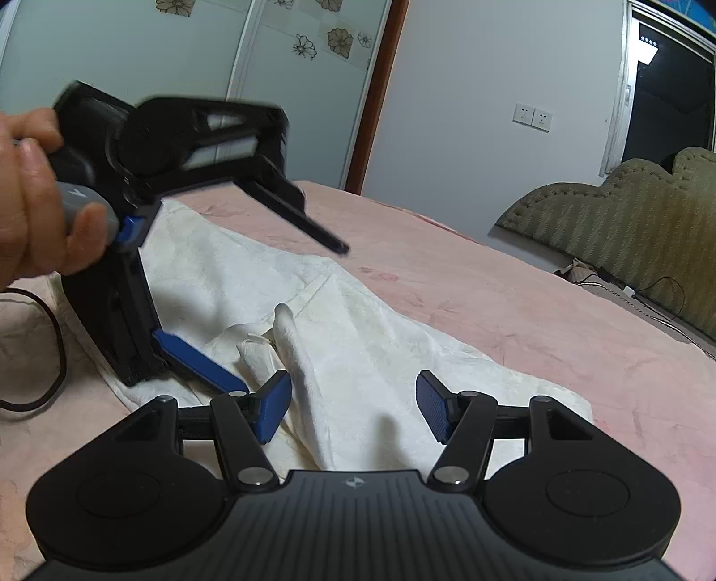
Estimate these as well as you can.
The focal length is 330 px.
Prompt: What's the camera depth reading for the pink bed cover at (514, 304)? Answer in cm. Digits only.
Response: 43.7

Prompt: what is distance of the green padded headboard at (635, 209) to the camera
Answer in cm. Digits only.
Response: 97.7

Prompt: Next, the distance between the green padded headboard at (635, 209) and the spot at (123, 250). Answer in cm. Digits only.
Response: 156.0

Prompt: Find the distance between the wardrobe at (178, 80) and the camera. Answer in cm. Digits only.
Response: 70.1

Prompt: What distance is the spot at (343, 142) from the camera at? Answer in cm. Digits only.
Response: 152.8

